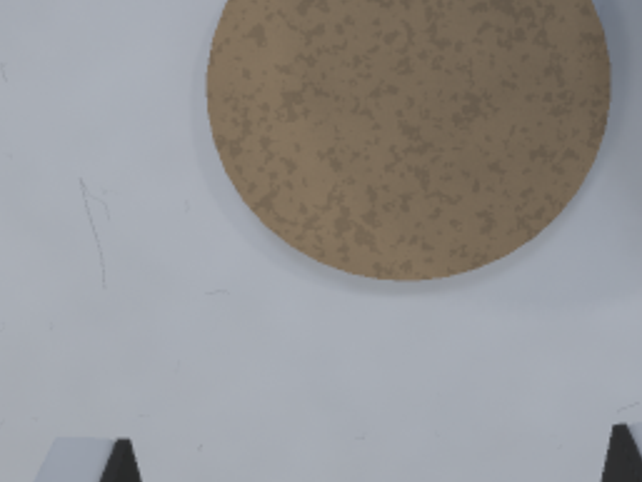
Q1. Tell me the distance from the camera to the coaster @ column 408, row 86. I need it in mm.
A1. ~173 mm

Q2. Which is closer to where the photo was taken from, the spot at column 178, row 28 or the spot at column 380, row 283?
A2. the spot at column 178, row 28

Q3. Looking at this photo, what's the depth of the spot at column 128, row 141? I need it in mm.
A3. ~186 mm

Q4. Compute the depth of the spot at column 340, row 31 in camera coordinates. I need it in mm.
A4. ~168 mm

